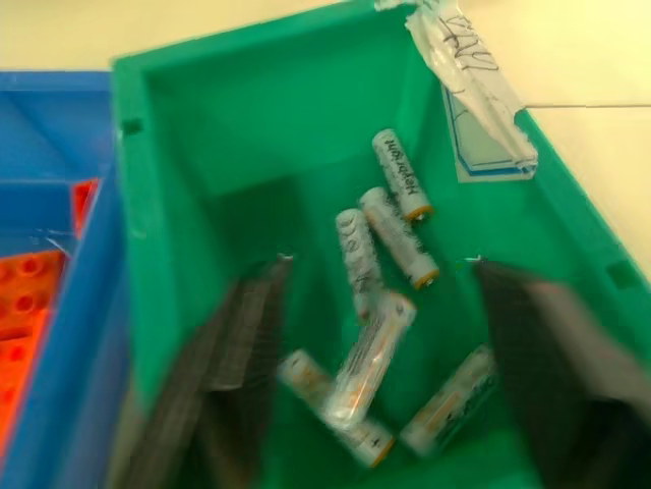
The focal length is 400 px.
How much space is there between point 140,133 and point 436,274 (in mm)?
138

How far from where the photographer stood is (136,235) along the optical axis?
114mm

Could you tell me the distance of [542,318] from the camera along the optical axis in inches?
2.68

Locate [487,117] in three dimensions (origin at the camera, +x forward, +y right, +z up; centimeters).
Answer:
(12.2, 5.1, 3.9)

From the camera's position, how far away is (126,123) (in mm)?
131

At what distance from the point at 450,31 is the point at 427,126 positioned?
58 millimetres

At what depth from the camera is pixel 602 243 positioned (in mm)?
107

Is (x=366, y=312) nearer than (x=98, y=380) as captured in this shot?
No

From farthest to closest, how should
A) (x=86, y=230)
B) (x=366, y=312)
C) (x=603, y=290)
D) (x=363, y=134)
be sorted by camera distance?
1. (x=363, y=134)
2. (x=366, y=312)
3. (x=86, y=230)
4. (x=603, y=290)

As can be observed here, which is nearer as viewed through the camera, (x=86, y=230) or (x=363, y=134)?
(x=86, y=230)

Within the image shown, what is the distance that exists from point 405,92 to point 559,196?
0.109 m

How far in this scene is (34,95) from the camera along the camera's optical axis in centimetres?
16.8

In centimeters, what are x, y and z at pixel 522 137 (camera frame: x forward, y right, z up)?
(11.8, 6.0, 3.2)

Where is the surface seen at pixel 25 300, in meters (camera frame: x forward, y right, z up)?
(0.179, -0.133, -0.025)

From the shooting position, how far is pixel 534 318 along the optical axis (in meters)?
0.070

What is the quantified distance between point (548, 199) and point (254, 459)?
10.3cm

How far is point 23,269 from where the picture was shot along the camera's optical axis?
7.21 inches

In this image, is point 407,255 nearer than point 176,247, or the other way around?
point 176,247

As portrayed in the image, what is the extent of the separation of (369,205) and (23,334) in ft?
0.548

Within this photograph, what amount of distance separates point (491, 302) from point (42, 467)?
0.127 meters

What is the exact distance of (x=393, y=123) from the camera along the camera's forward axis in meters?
0.217

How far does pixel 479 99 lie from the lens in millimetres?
124

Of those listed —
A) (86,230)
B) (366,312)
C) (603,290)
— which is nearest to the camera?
(603,290)
